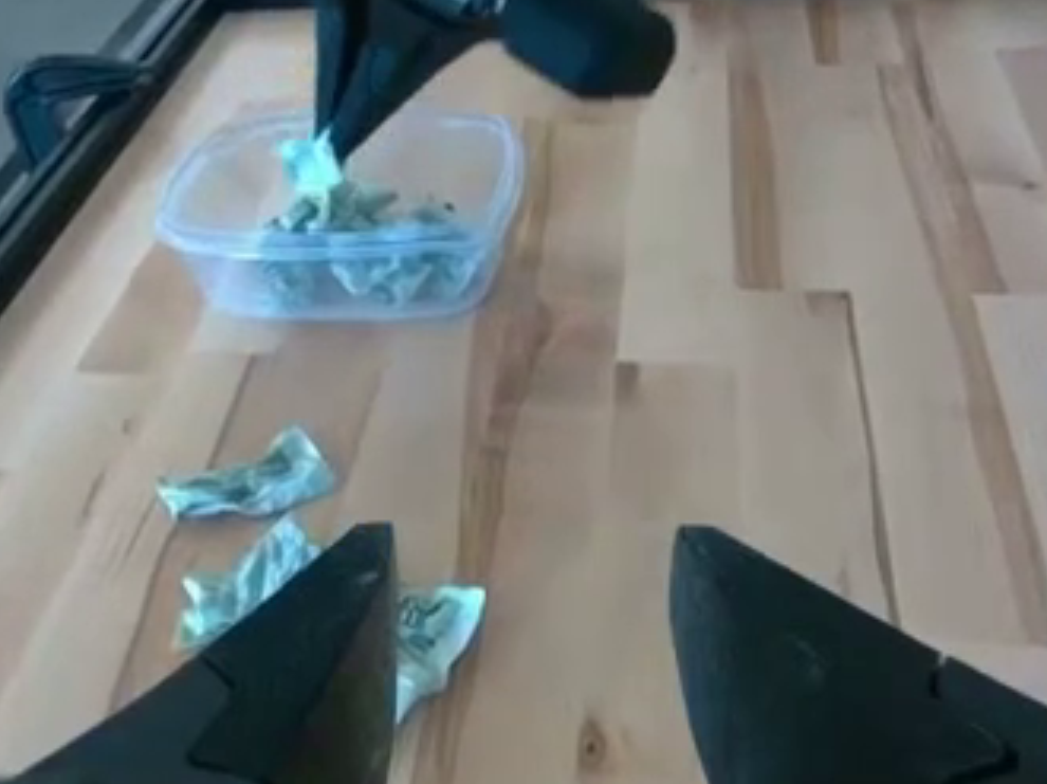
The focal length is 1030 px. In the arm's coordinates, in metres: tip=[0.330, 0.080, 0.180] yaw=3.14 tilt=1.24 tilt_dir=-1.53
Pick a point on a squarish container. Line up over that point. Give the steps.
Squarish container: pixel (366, 274)
Where the gripper would land: below the picture
Offset right in the picture ~ -0.058 m
Offset up in the picture ~ 0.273 m
Picture right, in the arm's axes = (cos(yaw), sin(yaw)) = (cos(3.14), sin(3.14)) = (-1.000, 0.002)
Picture up, in the arm's axes = (-sin(yaw), cos(yaw)) = (-0.002, -1.000)
Move = offset right * picture right + offset up * picture up = -0.058 * (-1.000, 0.002) + 0.273 * (-0.002, -1.000) = (0.057, -0.273) m
Goal = tip + move = (0.330, 0.080) + (0.057, -0.273) = (0.387, -0.193) m
Distance to move = sqrt(0.057**2 + (-0.273)**2) = 0.279 m
Lined up before the move (within 0.02 m)? 0.279 >= 0.02, so no
